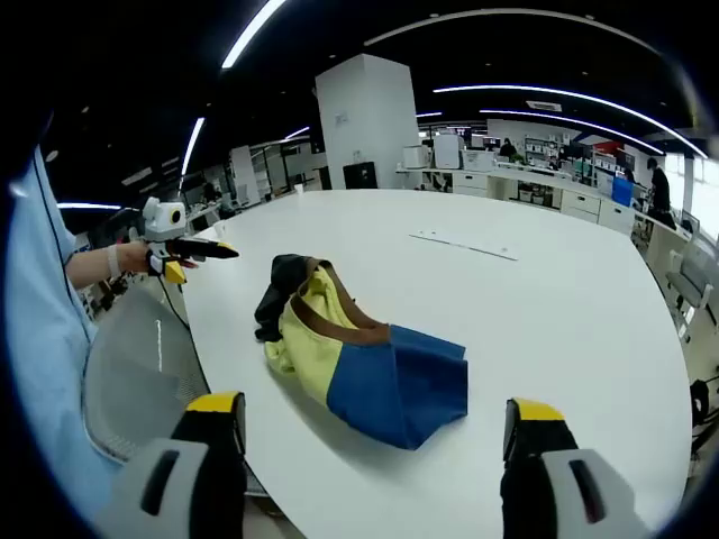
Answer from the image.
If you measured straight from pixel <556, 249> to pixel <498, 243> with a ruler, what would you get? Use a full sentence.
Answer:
From pixel <556, 249> to pixel <498, 243> it is 171 mm.
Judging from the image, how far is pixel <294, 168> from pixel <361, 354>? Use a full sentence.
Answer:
Going straight from pixel <294, 168> to pixel <361, 354> covers 6117 mm.
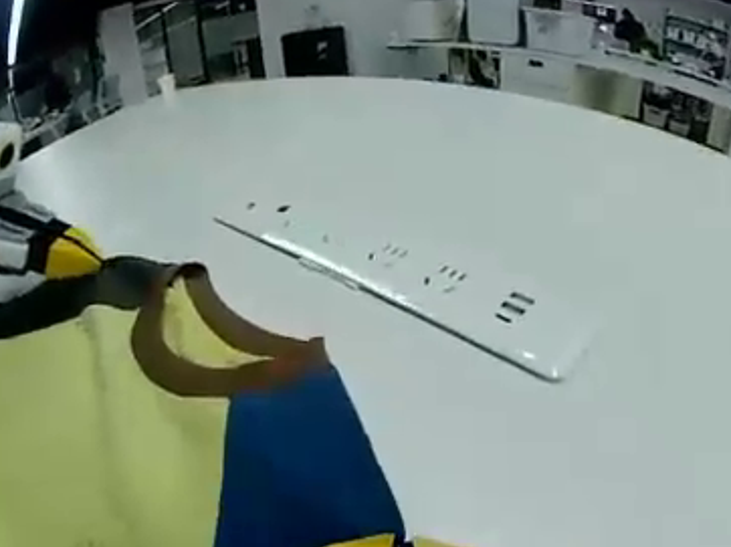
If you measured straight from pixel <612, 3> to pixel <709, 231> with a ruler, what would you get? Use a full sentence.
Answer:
From pixel <612, 3> to pixel <709, 231> it is 5701 mm.
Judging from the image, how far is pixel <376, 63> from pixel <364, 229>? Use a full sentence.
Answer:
Going straight from pixel <376, 63> to pixel <364, 229> covers 2526 mm.
